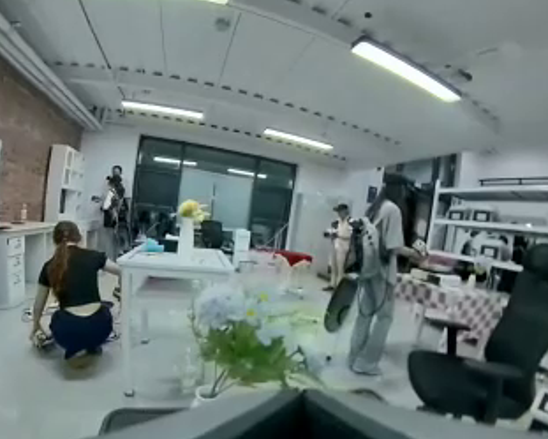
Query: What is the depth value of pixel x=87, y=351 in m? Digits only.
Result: 1.57
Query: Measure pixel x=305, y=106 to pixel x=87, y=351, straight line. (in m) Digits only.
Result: 3.97
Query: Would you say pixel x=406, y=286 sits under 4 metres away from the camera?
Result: Yes.
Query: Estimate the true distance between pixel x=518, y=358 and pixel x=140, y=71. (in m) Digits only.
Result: 4.60
